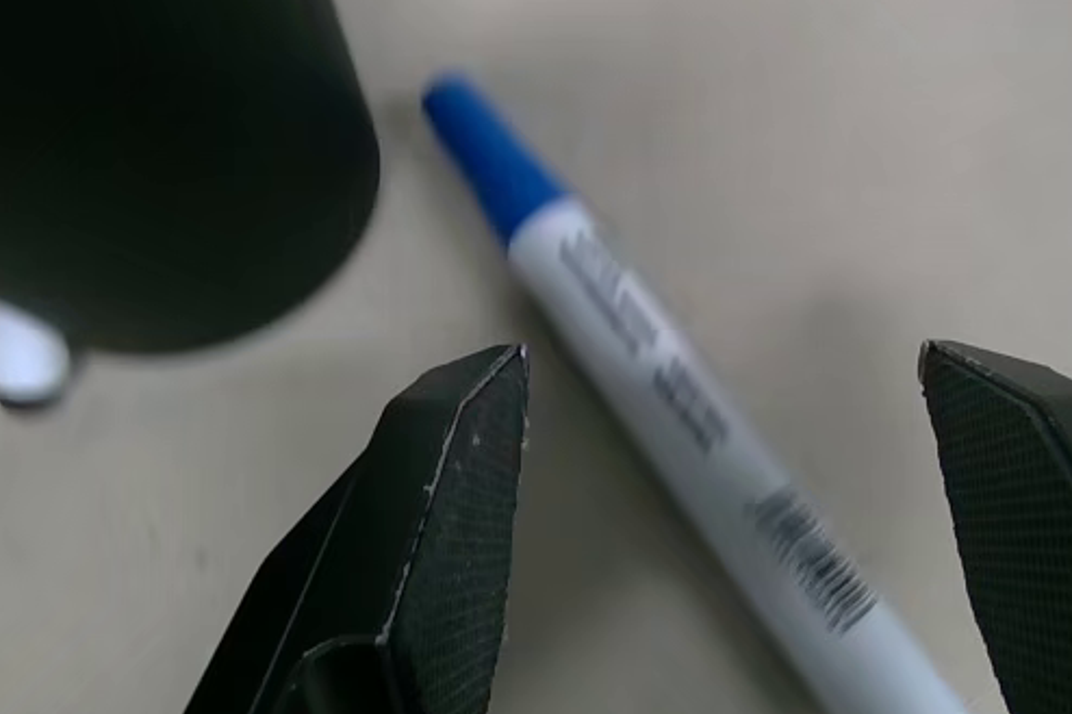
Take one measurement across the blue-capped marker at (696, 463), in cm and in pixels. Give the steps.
Physical span ~ 1.3 cm
Opposite edges: (667, 485), (749, 425)
Apparent span = sqrt((749 - 667)**2 + (485 - 425)**2) = 102 px
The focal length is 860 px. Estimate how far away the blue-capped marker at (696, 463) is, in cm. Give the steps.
Depth = focal length * physical span / apparent span = 860 * 1.3 / 102 = 11.0 cm
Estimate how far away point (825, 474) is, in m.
0.114
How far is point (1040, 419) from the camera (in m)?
0.076
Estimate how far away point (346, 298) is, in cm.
12.6
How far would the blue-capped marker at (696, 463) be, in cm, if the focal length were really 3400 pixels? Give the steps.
Depth = focal length * physical span / apparent span = 3400 * 1.3 / 102 = 43.3 cm
